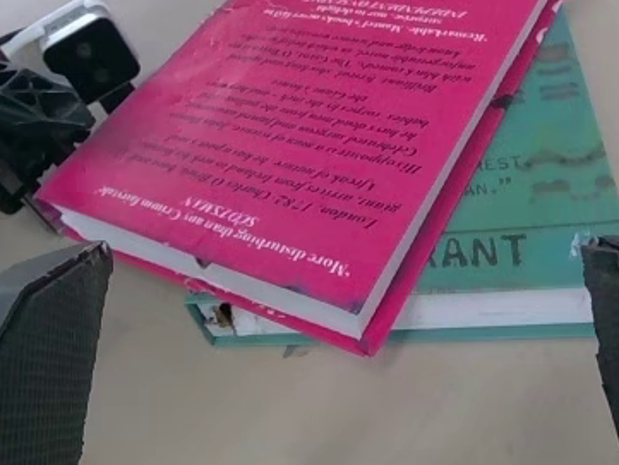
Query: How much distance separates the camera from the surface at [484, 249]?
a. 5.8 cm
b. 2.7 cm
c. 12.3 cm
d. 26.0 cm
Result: d
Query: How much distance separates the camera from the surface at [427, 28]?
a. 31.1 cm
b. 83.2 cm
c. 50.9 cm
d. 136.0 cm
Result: a
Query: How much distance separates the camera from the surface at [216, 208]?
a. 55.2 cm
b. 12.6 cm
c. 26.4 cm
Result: c
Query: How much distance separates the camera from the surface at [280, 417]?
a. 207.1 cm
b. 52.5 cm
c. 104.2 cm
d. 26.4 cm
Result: d
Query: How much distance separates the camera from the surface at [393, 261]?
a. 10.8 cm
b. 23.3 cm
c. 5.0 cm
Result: b
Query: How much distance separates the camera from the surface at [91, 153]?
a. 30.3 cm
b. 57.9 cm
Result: a
